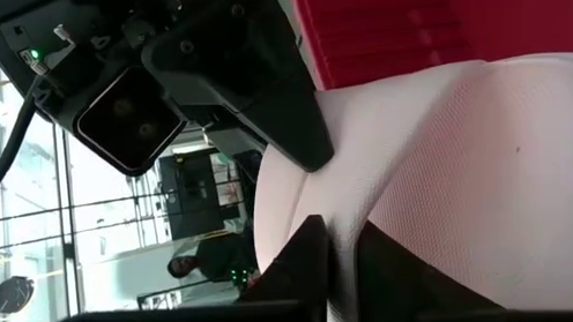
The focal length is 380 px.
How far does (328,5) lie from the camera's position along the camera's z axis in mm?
417

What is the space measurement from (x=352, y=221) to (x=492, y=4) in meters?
0.420

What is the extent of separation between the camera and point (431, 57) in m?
0.412

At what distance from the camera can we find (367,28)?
1.368ft

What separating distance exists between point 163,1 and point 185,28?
1.9 centimetres

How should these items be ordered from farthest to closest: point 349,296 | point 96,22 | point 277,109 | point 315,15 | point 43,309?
point 43,309, point 315,15, point 96,22, point 277,109, point 349,296

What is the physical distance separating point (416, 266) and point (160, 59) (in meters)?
0.111

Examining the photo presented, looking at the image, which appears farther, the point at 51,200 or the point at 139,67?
the point at 51,200

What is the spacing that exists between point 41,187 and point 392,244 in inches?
156.82

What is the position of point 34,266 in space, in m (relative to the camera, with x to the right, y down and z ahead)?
(-2.112, 0.882, 3.202)

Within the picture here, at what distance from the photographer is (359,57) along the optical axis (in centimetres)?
40.4

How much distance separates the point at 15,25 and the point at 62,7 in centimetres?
2.7

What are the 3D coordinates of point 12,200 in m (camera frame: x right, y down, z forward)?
(-2.367, 0.340, 3.316)

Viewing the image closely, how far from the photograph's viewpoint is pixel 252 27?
13.6 centimetres

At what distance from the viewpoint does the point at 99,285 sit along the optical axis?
3154 millimetres

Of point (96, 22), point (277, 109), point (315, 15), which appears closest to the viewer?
point (277, 109)

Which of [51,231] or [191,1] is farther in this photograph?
[51,231]

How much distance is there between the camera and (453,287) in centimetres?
6.2

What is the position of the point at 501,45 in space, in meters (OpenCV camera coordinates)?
(0.239, -0.128, 0.402)

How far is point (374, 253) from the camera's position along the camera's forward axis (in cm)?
7.9

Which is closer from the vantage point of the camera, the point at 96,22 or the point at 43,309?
the point at 96,22

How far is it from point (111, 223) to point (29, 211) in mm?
682

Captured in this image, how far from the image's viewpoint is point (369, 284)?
0.079 meters
